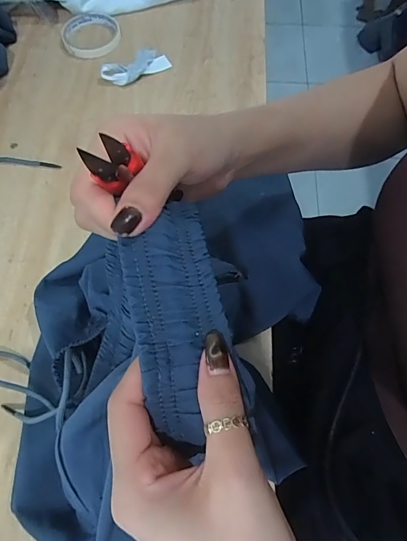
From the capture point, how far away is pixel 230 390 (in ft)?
0.554

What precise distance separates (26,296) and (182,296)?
29.6cm

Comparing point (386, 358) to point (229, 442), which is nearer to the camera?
point (229, 442)

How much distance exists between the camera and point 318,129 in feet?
0.971

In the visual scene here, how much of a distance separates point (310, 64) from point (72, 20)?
1.463 m

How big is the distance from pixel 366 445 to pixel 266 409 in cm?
9.0

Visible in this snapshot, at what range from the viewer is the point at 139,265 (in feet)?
0.601

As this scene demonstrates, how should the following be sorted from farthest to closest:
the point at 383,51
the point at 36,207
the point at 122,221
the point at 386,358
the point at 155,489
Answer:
the point at 383,51 → the point at 36,207 → the point at 386,358 → the point at 122,221 → the point at 155,489

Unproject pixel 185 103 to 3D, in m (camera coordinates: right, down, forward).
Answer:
(-0.025, -0.233, 0.541)

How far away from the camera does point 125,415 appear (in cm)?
16.6

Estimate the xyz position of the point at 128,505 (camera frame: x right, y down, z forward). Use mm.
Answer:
(-30, 95, 151)

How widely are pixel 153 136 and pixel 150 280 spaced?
0.079 metres

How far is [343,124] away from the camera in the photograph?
1.022 feet

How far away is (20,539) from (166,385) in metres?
0.275

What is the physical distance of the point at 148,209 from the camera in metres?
0.187

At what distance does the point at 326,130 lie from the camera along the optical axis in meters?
0.303

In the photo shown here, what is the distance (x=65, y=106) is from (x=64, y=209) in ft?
0.579

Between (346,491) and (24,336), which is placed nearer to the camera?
(346,491)

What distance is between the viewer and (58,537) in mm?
293

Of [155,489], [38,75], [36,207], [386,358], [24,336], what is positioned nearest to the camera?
[155,489]

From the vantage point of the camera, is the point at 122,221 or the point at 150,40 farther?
the point at 150,40

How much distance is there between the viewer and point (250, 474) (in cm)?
15.2

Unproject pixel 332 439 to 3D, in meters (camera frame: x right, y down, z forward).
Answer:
(0.114, 0.150, 0.338)
